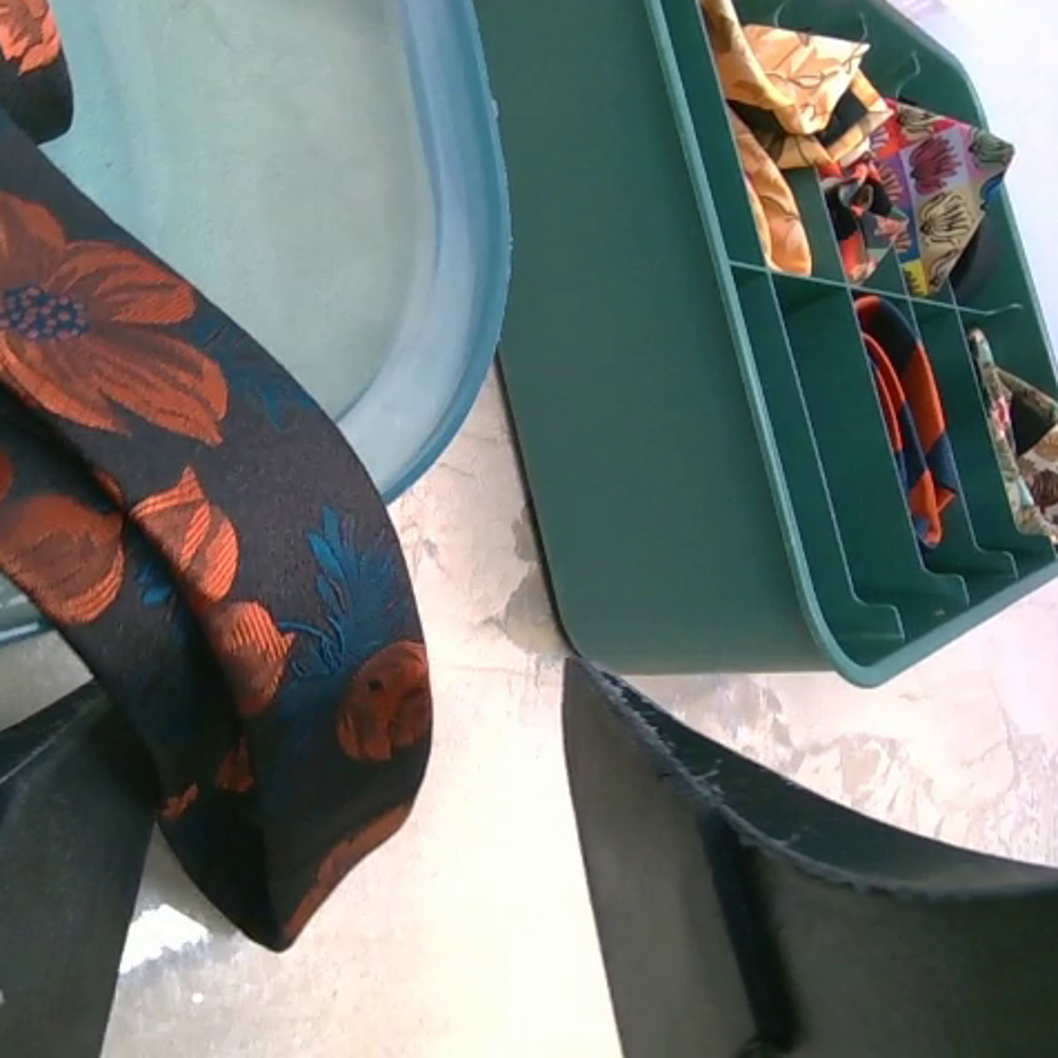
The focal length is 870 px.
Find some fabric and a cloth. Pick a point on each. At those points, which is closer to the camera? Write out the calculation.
Fabric: at (905, 385), depth ≈ 33.1 cm
Cloth: at (1030, 425), depth ≈ 40.1 cm
Depths: 33.1 < 40.1
Closer to the camera: fabric
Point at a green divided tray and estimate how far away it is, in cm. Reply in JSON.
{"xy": [723, 518], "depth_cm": 21.1}
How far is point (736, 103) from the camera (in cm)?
29.1
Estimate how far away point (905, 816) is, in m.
0.40
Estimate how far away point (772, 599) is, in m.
0.20
